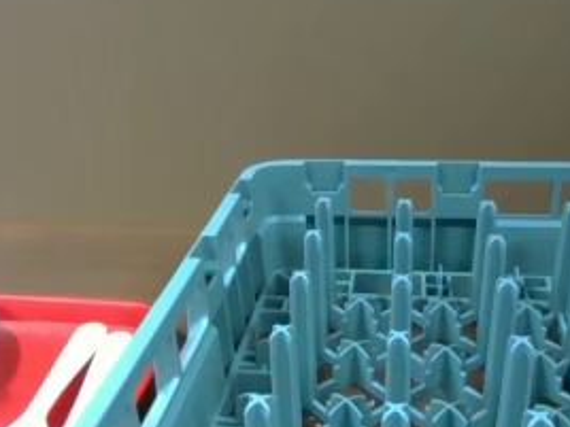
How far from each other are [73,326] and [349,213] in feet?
0.701

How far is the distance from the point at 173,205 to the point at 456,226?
28.4 centimetres

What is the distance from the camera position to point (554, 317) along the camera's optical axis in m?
0.452

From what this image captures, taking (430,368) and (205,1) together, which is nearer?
(430,368)

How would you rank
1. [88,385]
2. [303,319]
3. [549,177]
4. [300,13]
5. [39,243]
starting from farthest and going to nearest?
[39,243]
[300,13]
[549,177]
[88,385]
[303,319]

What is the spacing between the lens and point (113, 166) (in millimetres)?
663

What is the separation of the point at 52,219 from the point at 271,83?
26.1cm

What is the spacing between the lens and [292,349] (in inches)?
12.24

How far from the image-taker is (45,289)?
0.558 m

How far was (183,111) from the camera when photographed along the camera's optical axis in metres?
0.634

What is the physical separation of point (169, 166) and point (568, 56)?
364 millimetres

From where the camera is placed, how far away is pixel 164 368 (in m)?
0.317

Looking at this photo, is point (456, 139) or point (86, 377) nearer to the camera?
point (86, 377)

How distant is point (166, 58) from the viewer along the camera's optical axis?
62.0cm

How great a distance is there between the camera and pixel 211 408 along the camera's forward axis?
14.45 inches

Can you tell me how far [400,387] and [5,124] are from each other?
0.477 m

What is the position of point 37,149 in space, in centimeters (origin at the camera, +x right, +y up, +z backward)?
(-23.4, 6.0, -67.0)

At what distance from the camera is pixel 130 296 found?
1.778 feet

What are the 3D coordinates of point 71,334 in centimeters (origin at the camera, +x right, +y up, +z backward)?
(-14.8, -8.5, -48.3)

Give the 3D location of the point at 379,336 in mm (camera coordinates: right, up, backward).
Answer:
(61, -79, -438)

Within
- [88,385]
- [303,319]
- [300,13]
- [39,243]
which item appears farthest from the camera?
[39,243]

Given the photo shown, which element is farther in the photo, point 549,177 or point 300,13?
point 300,13

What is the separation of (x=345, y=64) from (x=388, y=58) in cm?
3.7
